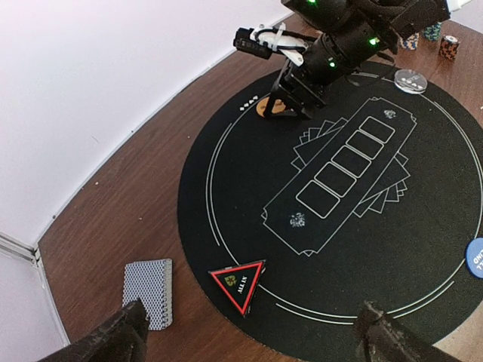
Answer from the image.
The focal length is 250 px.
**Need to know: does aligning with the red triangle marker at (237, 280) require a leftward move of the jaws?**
yes

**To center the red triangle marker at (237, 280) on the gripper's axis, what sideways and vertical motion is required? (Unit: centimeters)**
left 1.4cm, down 11.7cm

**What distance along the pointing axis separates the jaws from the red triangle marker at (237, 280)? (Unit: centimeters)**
roughly 14.0cm

